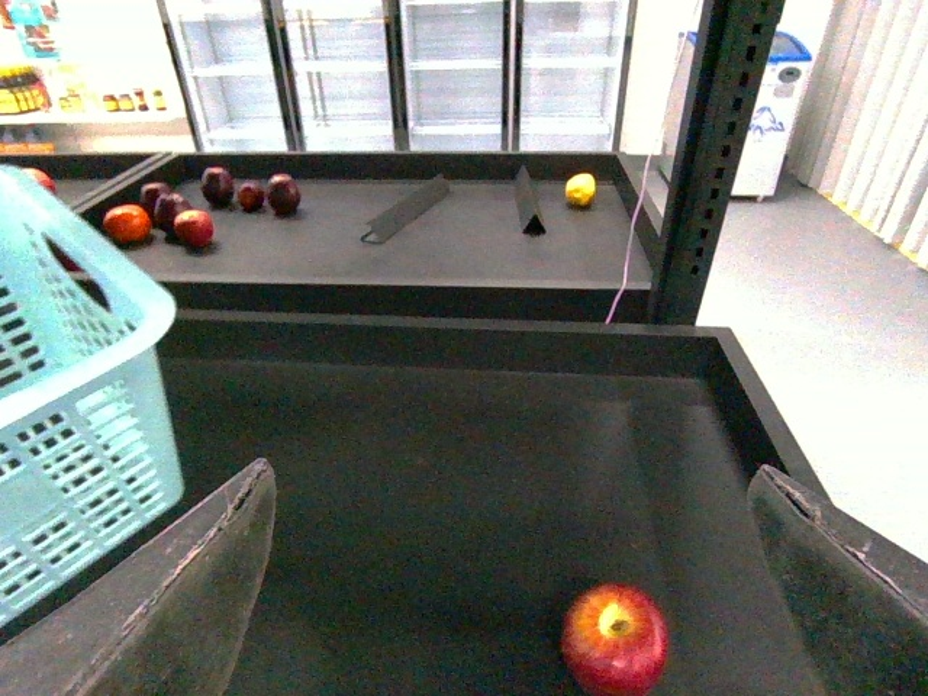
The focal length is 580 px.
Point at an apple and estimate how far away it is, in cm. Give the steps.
Position in the image: (614, 638)
Opposite edges: (561, 640), (667, 640)
Apparent size = 667 - 561 = 106 px
True size ≈ 7.7 cm
Depth = focal length · true size / apparent size = 580 · 7.7 / 106 = 42.1 cm
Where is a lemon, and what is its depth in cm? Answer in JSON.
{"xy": [582, 187], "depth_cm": 132.0}
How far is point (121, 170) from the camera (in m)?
1.58
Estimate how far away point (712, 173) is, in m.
0.66
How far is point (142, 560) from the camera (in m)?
0.07
